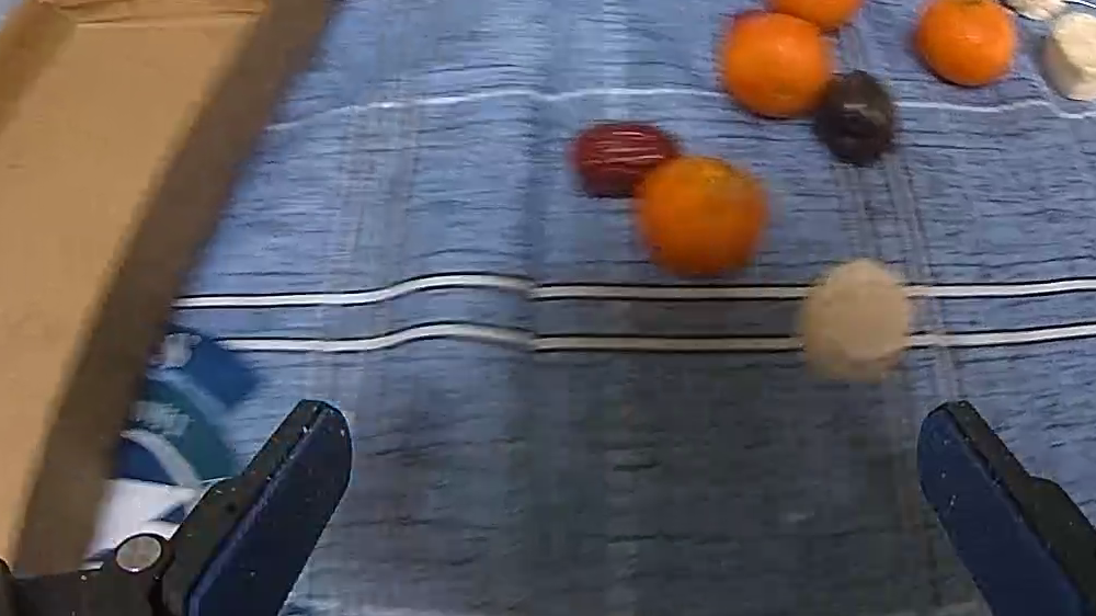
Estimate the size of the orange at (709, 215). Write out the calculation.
Actual size ≈ 3.4 cm
Edges: (635, 215), (769, 215)
Size in pixels = 769 − 635 = 134 px
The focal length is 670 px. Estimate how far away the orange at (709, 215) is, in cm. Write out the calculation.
Depth = focal length × actual size / size in pixels = 670 × 3.4 / 134 = 17.0 cm
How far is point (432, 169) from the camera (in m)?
0.201
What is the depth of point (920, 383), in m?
0.160
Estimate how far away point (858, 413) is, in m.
0.156
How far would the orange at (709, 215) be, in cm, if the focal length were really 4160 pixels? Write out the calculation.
Depth = focal length × actual size / size in pixels = 4160 × 3.4 / 134 = 105.6 cm
